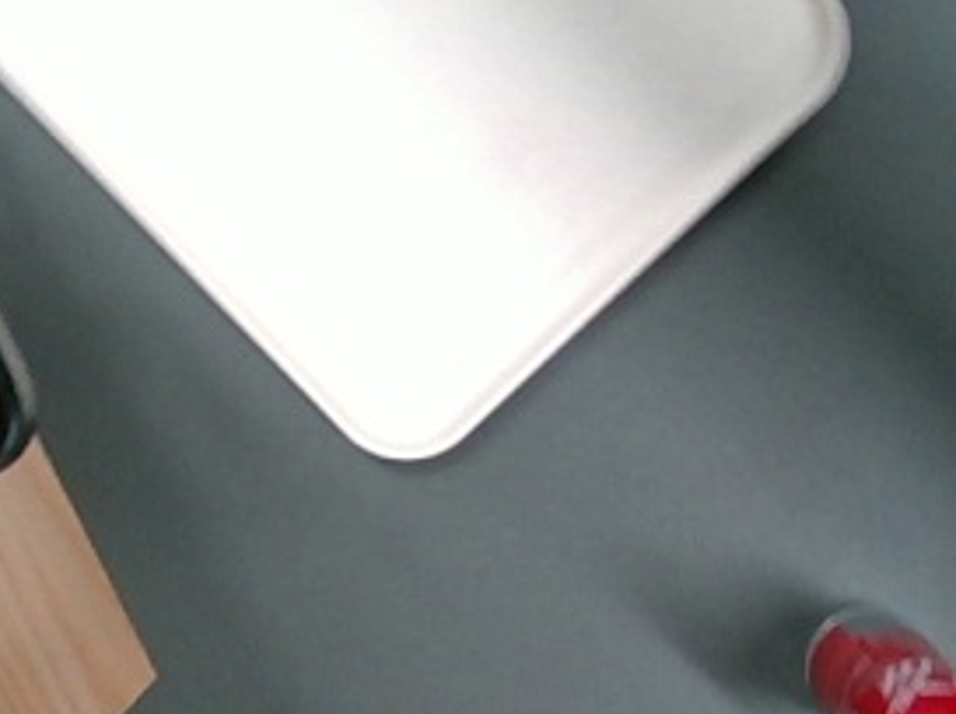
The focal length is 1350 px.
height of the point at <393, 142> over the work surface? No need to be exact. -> Its height is 0.00 m.
